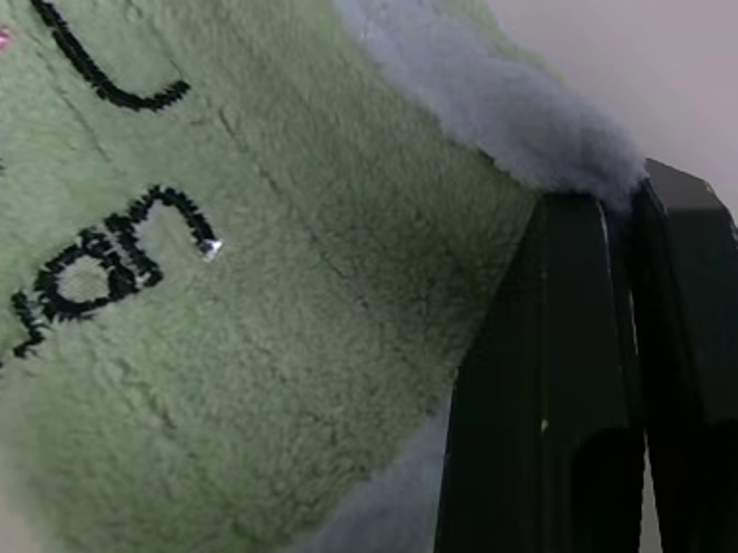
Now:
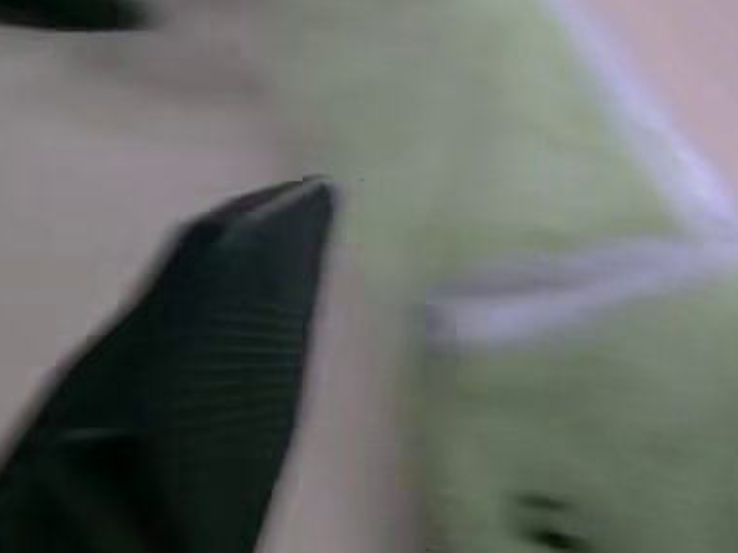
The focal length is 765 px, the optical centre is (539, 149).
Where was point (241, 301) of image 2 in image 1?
on the gripper
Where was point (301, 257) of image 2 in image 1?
on the gripper
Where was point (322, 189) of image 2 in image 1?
on the gripper
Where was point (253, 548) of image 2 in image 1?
on the gripper
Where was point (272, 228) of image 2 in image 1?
on the gripper
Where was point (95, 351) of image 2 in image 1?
on the gripper
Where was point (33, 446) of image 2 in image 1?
on the gripper
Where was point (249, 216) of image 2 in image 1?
on the gripper
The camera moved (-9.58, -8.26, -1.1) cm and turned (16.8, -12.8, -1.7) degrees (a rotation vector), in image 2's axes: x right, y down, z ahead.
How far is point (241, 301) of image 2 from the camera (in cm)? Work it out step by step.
Match in image 1: it moves with the camera, so can't triangulate
Depth ≈ 7.1 cm
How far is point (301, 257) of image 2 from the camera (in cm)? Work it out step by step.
Match in image 1: it moves with the camera, so can't triangulate
Depth ≈ 9.0 cm
